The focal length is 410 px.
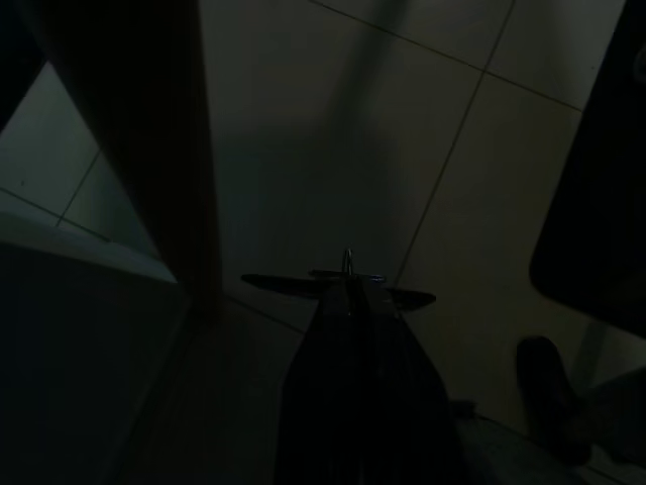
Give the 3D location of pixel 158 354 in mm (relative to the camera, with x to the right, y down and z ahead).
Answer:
(-243, 164, 592)

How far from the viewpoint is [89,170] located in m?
0.737

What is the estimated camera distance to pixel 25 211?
71.7cm

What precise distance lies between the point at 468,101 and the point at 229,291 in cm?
54.8

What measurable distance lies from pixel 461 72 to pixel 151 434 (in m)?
0.823

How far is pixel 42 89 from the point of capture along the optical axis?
30.32 inches

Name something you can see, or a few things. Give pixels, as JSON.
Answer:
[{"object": "dark upright post", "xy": [187, 152]}]

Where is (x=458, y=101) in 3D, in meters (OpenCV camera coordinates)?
(0.249, -0.261, 0.737)

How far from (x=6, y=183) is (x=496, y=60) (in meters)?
0.942

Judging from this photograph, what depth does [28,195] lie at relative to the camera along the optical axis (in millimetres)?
728

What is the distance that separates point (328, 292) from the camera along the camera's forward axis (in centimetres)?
9.7

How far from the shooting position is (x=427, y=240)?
680mm

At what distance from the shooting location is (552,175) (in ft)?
2.332

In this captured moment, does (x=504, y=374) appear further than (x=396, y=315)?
Yes

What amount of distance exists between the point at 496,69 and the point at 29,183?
2.933 feet

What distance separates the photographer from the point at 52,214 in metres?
0.719

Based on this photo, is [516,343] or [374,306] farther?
[516,343]
